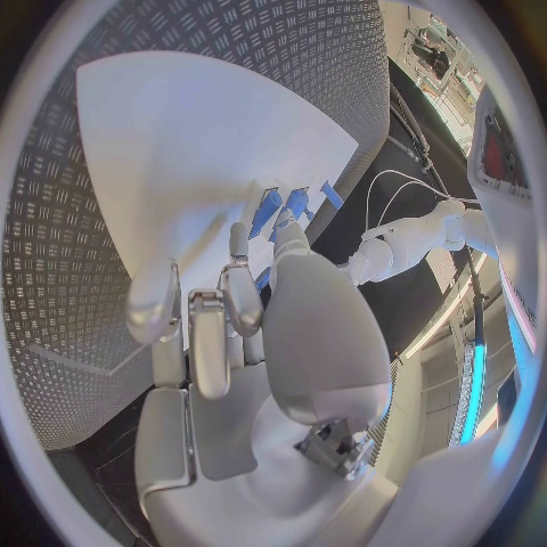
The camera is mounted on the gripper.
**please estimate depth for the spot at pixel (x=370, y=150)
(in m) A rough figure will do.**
0.37 m.

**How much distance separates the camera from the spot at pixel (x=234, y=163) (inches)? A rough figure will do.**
4 in.

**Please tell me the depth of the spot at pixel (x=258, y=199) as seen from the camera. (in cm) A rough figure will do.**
14 cm.

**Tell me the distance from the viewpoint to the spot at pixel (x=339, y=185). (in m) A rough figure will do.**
0.36 m.

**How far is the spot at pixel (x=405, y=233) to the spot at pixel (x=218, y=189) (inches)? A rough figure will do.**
16 in.

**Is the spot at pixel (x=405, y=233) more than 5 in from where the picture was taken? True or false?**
True.

